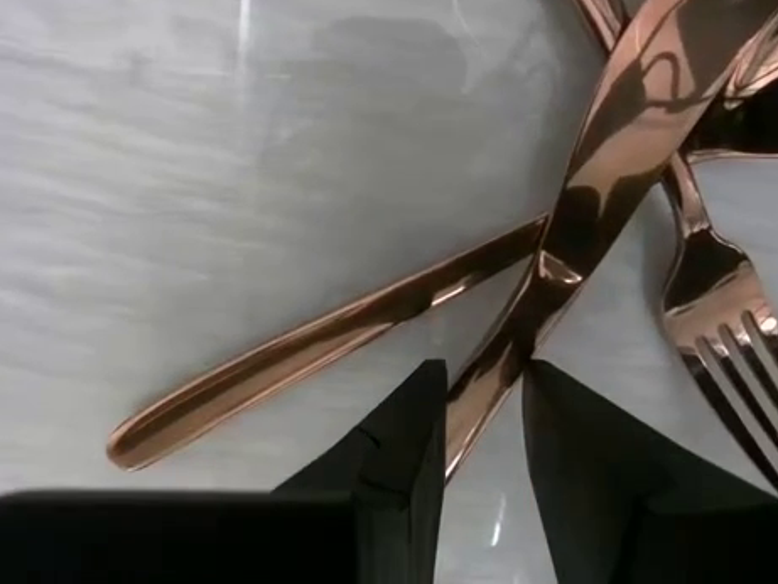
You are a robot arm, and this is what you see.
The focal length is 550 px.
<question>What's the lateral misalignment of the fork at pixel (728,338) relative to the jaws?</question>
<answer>6 cm to the right</answer>
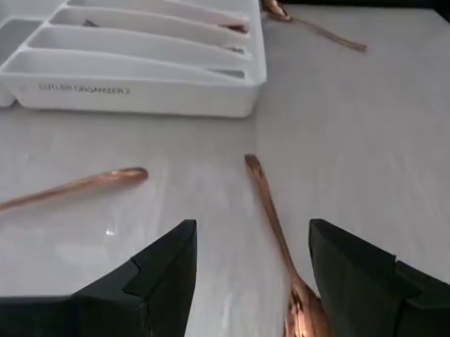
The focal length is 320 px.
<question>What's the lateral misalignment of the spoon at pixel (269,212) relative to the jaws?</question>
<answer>2 cm to the right</answer>
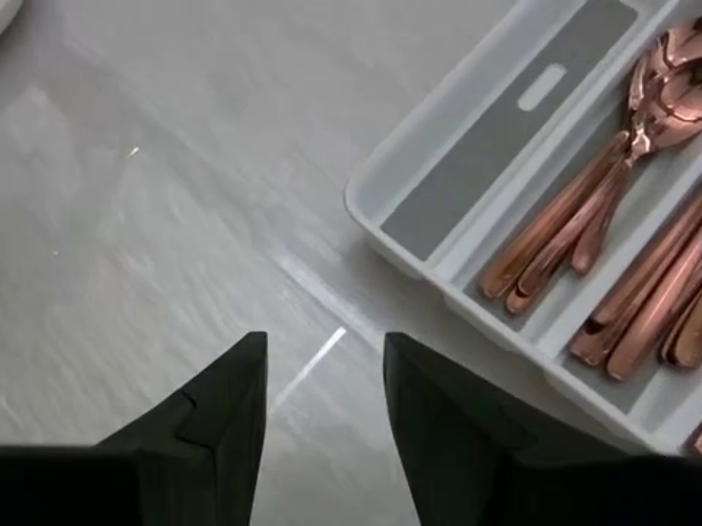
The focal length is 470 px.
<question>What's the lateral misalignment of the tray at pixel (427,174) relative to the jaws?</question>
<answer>7 cm to the right</answer>
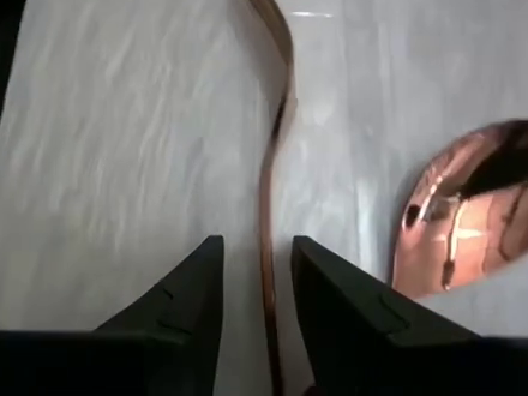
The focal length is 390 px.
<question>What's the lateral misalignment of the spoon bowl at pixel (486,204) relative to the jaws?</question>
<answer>6 cm to the right</answer>
